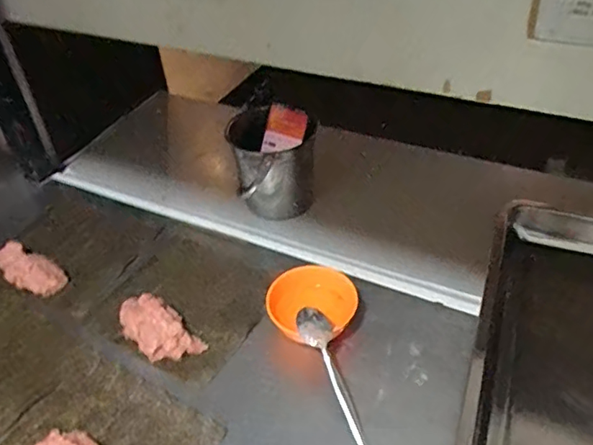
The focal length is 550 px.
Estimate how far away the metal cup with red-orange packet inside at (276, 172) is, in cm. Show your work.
Edge pixels: (269, 105), (269, 220)
Physical span ≈ 17.2 cm
Span in the image = 220 - 105 = 115 px
Distance = focal length * physical span / span in the image = 550 * 17.2 / 115 = 82.3 cm
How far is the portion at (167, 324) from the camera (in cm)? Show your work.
Edge pixels: (132, 297), (193, 354)
Physical span ≈ 10.2 cm
Span in the image = sqrt((193 - 132)^2 + (354 - 297)^2) = 83 px
Distance = focal length * physical span / span in the image = 550 * 10.2 / 83 = 67.6 cm
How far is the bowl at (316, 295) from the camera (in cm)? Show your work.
Edge pixels: (264, 304), (358, 304)
Physical span ≈ 11.3 cm
Span in the image = 358 - 264 = 94 px
Distance = focal length * physical span / span in the image = 550 * 11.3 / 94 = 66.1 cm
